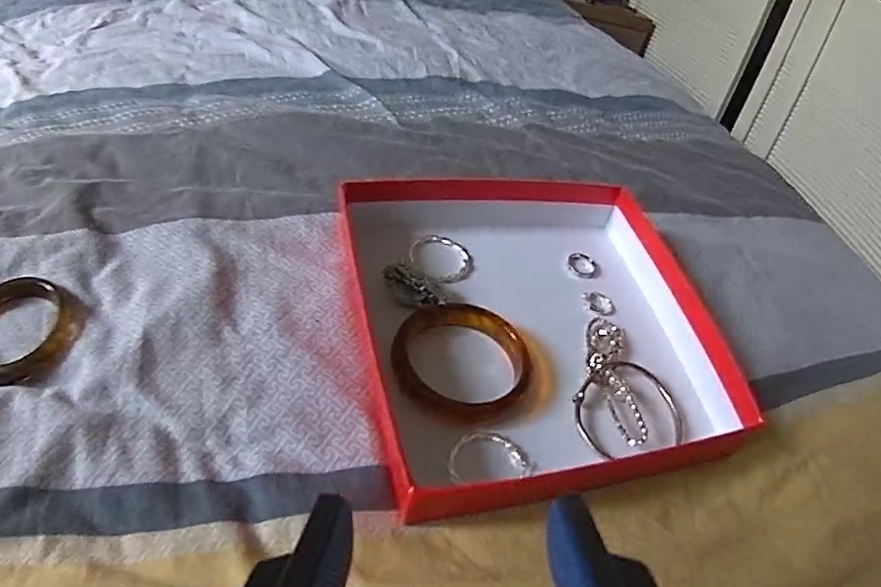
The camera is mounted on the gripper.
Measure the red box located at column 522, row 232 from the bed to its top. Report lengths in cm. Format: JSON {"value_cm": 3.3}
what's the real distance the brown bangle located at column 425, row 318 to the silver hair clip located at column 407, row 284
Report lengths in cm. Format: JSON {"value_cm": 2.6}
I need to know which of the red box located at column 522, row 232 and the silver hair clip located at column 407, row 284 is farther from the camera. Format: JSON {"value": "red box"}
